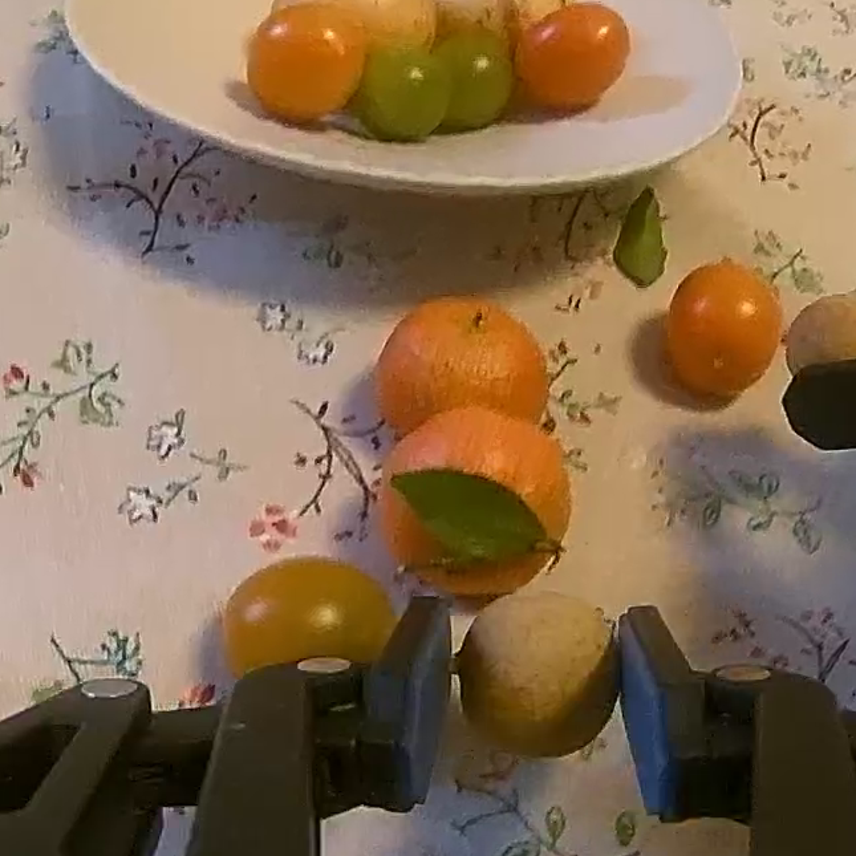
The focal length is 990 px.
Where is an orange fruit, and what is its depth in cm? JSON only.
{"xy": [446, 356], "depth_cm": 20.8}
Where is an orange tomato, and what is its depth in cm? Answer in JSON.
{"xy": [307, 51], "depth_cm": 24.4}
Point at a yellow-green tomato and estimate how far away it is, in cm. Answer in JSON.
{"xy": [307, 607], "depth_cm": 16.7}
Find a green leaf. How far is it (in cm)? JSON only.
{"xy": [639, 254], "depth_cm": 28.5}
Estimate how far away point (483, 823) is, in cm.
17.1
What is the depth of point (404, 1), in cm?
27.5
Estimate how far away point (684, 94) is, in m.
0.290
